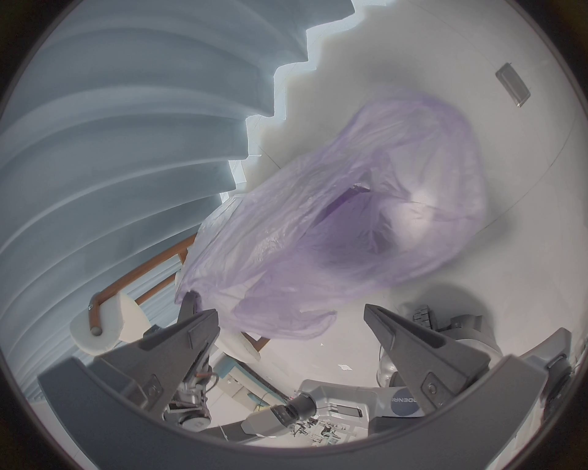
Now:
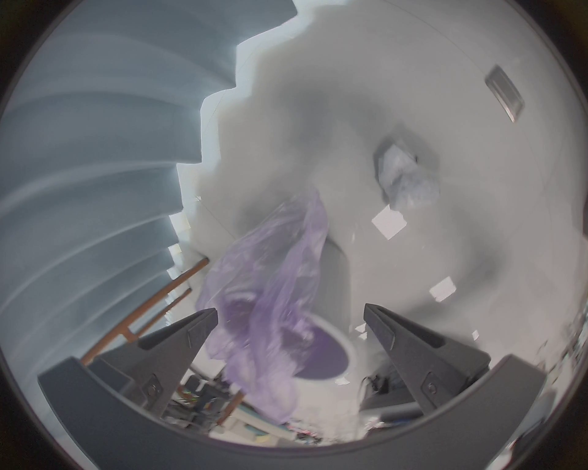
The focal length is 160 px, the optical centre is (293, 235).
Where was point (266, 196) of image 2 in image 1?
[326, 144]
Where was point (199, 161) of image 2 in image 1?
[272, 115]
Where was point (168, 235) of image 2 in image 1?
[227, 180]
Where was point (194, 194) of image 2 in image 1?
[259, 144]
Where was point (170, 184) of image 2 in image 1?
[239, 133]
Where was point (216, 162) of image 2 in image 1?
[283, 118]
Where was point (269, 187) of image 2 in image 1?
[330, 138]
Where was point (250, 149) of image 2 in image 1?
[316, 108]
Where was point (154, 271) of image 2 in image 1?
[206, 213]
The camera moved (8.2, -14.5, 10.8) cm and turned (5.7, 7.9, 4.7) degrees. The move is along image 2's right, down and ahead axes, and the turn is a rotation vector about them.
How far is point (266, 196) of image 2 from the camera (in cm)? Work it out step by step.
Match in image 1: (326, 144)
Lens distortion: too large to triangulate
Depth ~ 37.9 cm
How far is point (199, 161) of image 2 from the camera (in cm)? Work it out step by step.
Match in image 1: (272, 115)
Lens distortion: too large to triangulate
Depth ~ 37.9 cm
